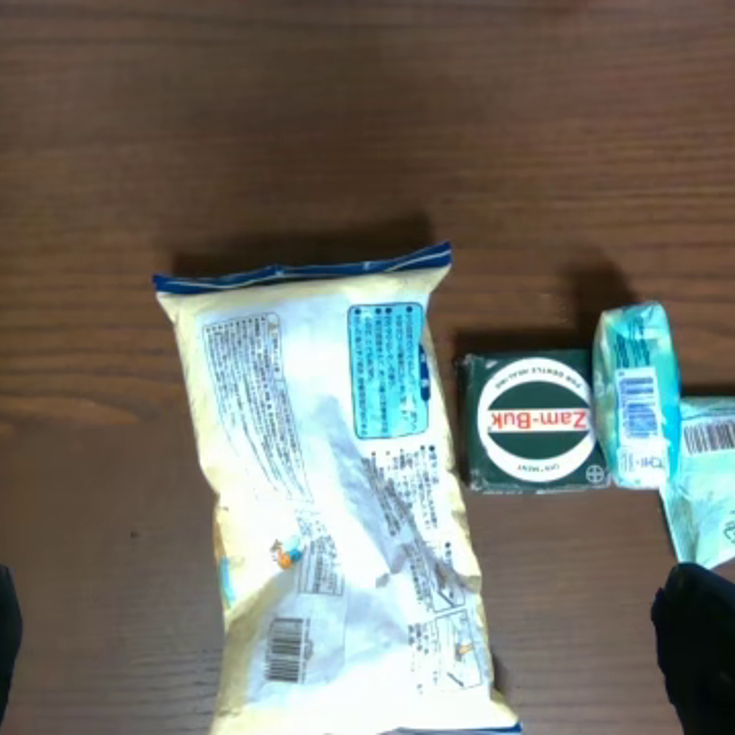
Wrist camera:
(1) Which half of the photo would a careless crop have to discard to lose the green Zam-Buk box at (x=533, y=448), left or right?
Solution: right
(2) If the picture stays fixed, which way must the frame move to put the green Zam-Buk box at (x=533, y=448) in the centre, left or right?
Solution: right
